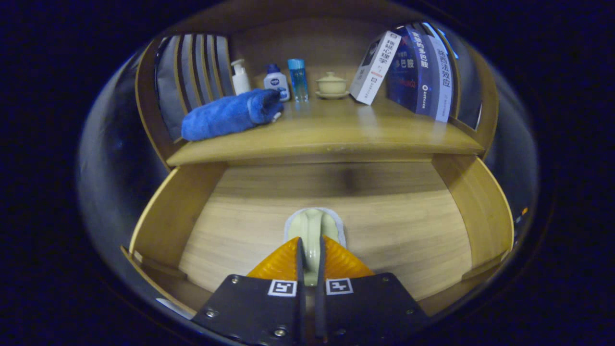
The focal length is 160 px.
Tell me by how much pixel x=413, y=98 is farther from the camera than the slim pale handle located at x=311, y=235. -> 9 centimetres
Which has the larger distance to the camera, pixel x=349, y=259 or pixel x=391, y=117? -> pixel x=391, y=117
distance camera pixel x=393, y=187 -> 26 centimetres
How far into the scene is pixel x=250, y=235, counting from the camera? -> 21 centimetres
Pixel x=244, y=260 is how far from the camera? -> 18 centimetres
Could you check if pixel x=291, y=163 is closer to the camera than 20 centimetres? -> nope
